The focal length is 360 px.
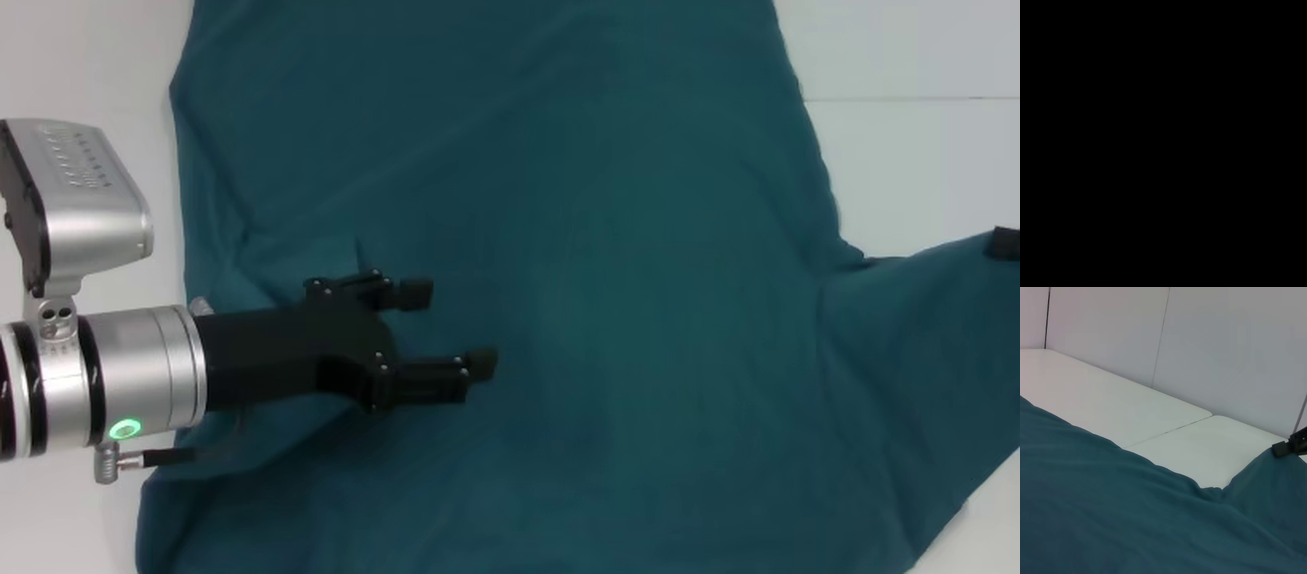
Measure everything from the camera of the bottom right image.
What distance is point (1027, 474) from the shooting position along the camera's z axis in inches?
18.16

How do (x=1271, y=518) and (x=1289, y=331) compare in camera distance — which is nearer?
(x=1271, y=518)

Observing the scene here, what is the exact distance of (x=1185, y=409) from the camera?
34.11 inches

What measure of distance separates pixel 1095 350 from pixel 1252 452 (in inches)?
23.37

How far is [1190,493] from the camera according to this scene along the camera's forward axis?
48.5cm

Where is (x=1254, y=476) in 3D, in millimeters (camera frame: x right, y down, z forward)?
(140, 72, 558)

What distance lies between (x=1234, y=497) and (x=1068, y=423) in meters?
0.308

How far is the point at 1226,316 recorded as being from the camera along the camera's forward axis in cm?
83.8

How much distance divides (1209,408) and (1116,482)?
1.579 feet

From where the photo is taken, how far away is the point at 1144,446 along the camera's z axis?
615 mm

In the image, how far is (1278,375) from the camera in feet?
2.635

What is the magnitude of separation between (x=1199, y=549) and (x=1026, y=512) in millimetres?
187

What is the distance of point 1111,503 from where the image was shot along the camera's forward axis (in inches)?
17.17

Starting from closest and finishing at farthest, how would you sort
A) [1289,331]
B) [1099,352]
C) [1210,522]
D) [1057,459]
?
1. [1210,522]
2. [1057,459]
3. [1289,331]
4. [1099,352]

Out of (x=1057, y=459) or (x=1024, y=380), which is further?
(x=1024, y=380)

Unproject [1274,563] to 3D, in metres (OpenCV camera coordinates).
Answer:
(0.118, 0.142, 0.388)

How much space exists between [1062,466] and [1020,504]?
0.100m

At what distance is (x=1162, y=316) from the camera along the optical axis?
92.9cm

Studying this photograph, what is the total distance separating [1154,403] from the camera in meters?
0.857

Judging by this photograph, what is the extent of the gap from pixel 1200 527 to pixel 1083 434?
26.6 centimetres

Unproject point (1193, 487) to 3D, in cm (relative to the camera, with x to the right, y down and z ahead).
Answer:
(4.0, 7.8, 49.3)

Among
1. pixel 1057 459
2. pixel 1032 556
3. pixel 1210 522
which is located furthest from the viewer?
pixel 1057 459

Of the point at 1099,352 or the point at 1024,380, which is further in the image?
the point at 1099,352
